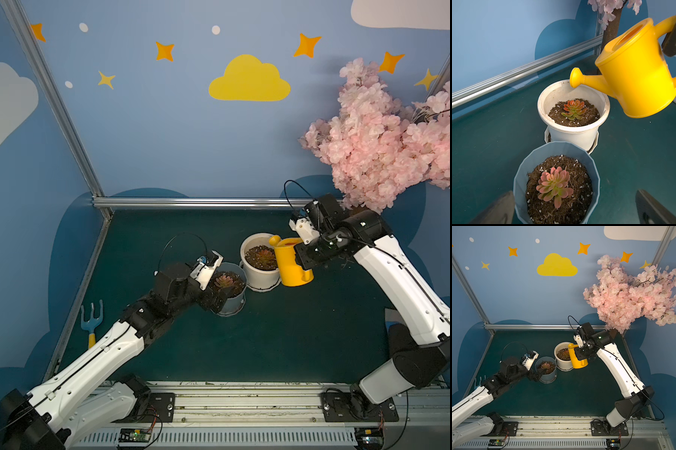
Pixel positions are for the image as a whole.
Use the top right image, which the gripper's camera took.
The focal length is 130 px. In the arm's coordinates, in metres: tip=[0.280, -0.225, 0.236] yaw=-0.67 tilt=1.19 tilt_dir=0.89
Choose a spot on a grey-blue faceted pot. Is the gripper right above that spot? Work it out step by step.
Grey-blue faceted pot: pixel (522, 174)
Where the gripper would land: (574, 215)
Error right in the picture ≈ -0.091 m
Error up in the picture ≈ 0.052 m
Picture right, in the arm's axes = (cos(yaw), sin(yaw)) = (cos(-0.67), sin(-0.67)) = (0.784, -0.621)
Picture up, in the arm's axes = (-sin(yaw), cos(yaw)) = (0.621, 0.784)
Move = error right × picture right + error up × picture up = -0.091 × (0.784, -0.621) + 0.052 × (0.621, 0.784) = (-0.039, 0.097) m
Target = tip + move = (0.280, -0.225) + (-0.039, 0.097) = (0.241, -0.128) m
Length of the move = √((-0.039)² + 0.097²) = 0.105 m
Lined up (within 0.02 m)? 0.105 ≥ 0.02, so no
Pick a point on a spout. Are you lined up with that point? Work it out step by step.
Spout: pixel (576, 77)
Where the gripper would land: (574, 215)
Error right in the picture ≈ 0.002 m
Error up in the picture ≈ 0.215 m
Picture right, in the arm's axes = (cos(yaw), sin(yaw)) = (cos(-0.67), sin(-0.67)) = (0.784, -0.621)
Picture up, in the arm's axes = (-sin(yaw), cos(yaw)) = (0.621, 0.784)
Move = error right × picture right + error up × picture up = 0.002 × (0.784, -0.621) + 0.215 × (0.621, 0.784) = (0.135, 0.167) m
Target = tip + move = (0.280, -0.225) + (0.135, 0.167) = (0.415, -0.058) m
Length of the move = √(0.135² + 0.167²) = 0.215 m
Lined up (within 0.02 m)? 0.215 ≥ 0.02, so no
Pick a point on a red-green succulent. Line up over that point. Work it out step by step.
Red-green succulent: pixel (573, 109)
Where the gripper would land: (574, 215)
Error right in the picture ≈ -0.003 m
Error up in the picture ≈ 0.197 m
Picture right, in the arm's axes = (cos(yaw), sin(yaw)) = (cos(-0.67), sin(-0.67)) = (0.784, -0.621)
Picture up, in the arm's axes = (-sin(yaw), cos(yaw)) = (0.621, 0.784)
Move = error right × picture right + error up × picture up = -0.003 × (0.784, -0.621) + 0.197 × (0.621, 0.784) = (0.120, 0.156) m
Target = tip + move = (0.280, -0.225) + (0.120, 0.156) = (0.400, -0.069) m
Length of the move = √(0.120² + 0.156²) = 0.197 m
Lined up before the move (within 0.02 m)? 0.197 ≥ 0.02, so no
